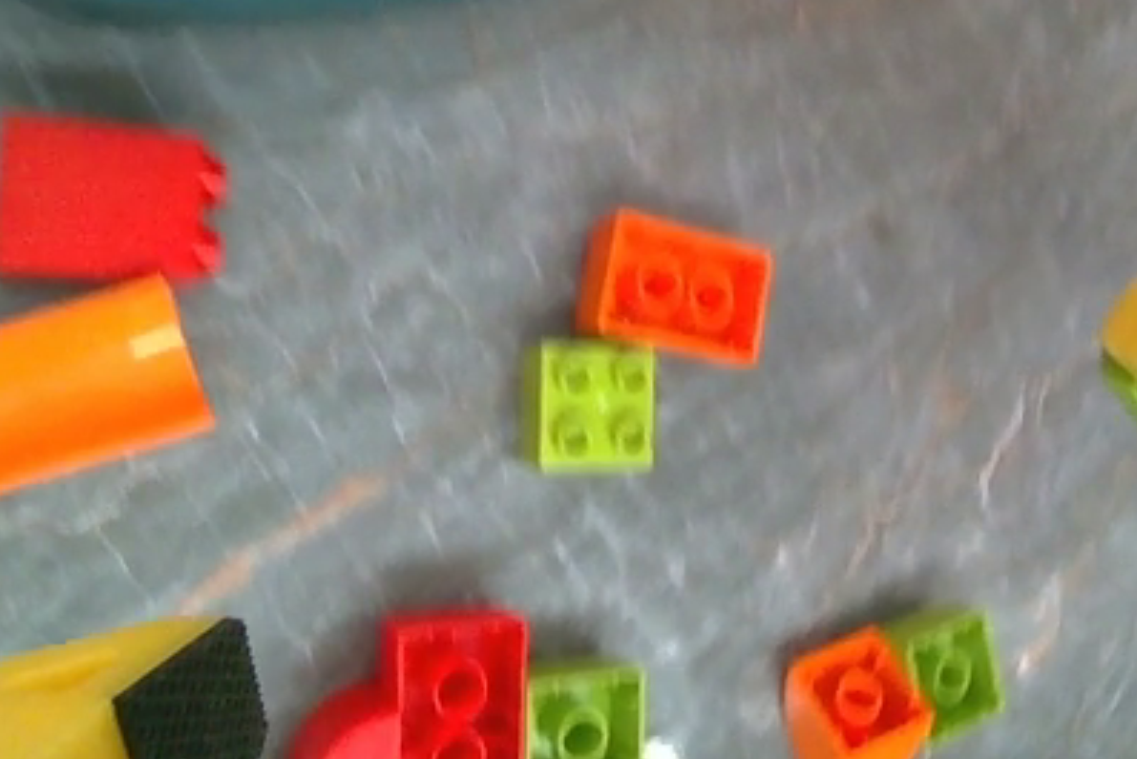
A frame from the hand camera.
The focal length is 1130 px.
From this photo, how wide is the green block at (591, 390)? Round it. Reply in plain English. That'd be about 3 centimetres.
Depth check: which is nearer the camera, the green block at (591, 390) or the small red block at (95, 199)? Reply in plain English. Going with the small red block.
